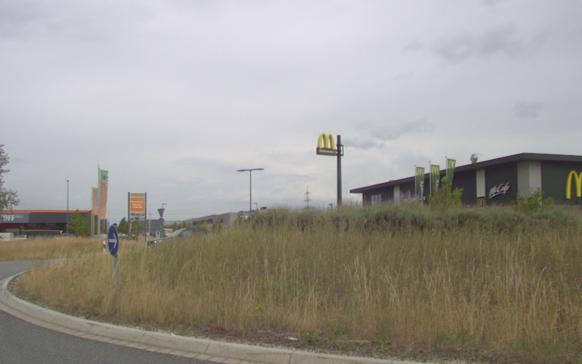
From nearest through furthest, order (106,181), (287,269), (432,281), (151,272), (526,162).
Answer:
1. (432,281)
2. (287,269)
3. (151,272)
4. (526,162)
5. (106,181)

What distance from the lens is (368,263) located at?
891 centimetres

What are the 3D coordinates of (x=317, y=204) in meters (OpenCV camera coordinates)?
(0.83, 0.69, 13.92)

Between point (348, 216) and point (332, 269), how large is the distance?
434 centimetres

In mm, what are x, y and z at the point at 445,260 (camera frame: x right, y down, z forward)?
(2932, 1460, 8368)

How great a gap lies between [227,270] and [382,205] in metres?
6.90

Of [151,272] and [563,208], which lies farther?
[563,208]

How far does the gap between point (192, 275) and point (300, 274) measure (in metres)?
2.59

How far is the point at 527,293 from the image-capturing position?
267 inches

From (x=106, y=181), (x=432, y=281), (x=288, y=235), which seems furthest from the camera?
(x=106, y=181)

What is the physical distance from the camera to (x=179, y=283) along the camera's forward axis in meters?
9.07

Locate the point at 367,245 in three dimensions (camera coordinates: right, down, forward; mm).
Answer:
(1776, 1421, 10140)

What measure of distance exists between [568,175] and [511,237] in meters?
46.6

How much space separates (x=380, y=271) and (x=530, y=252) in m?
3.59

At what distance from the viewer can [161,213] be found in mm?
36530

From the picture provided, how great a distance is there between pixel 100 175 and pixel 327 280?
171ft

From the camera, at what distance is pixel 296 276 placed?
26.0 ft

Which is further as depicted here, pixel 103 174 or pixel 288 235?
pixel 103 174

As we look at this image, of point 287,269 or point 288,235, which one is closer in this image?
point 287,269

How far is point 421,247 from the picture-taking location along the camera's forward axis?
9.86 meters

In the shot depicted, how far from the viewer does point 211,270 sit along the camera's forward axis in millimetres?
9672

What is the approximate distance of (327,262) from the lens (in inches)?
347

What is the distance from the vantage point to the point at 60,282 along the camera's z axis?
893 cm
